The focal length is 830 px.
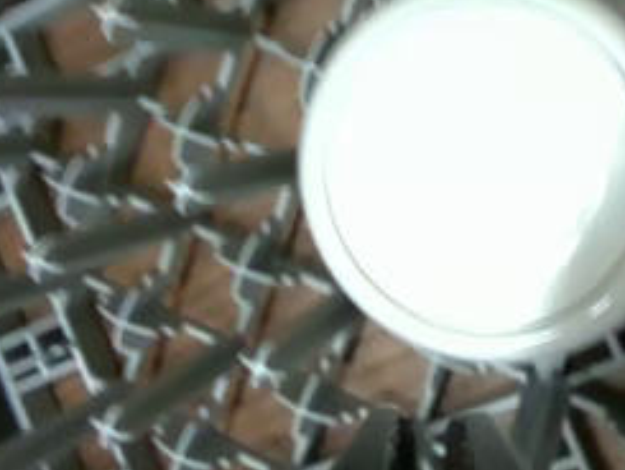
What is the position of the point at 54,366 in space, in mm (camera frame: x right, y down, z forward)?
(-101, 51, 354)

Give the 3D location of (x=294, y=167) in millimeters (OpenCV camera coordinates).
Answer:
(-5, -24, 292)

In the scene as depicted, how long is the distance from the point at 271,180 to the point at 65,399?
14.5 cm

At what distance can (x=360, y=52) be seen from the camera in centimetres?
19.9

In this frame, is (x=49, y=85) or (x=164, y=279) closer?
(x=49, y=85)

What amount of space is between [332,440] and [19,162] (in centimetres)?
16.2

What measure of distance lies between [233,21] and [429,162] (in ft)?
0.397

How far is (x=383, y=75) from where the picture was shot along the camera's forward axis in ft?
0.649

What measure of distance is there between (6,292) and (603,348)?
20.7 cm

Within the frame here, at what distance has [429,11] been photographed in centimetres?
19.1

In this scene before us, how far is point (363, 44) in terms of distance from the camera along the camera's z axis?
7.82 inches

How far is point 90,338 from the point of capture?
0.351 m

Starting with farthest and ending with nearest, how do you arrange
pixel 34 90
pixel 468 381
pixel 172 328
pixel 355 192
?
pixel 172 328 → pixel 468 381 → pixel 34 90 → pixel 355 192

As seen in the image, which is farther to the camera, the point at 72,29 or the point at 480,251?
the point at 72,29

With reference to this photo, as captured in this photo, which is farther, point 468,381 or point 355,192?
point 468,381

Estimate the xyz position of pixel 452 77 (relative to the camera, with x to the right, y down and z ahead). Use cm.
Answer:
(3.3, -3.7, 19.2)

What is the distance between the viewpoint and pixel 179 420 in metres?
0.337

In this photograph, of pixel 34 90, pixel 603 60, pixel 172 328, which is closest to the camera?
pixel 603 60

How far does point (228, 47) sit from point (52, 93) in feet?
0.195

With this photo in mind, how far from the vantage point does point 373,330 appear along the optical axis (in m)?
0.309

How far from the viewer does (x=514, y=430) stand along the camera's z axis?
0.283m

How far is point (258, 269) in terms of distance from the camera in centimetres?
31.1

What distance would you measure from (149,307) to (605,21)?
0.705 ft
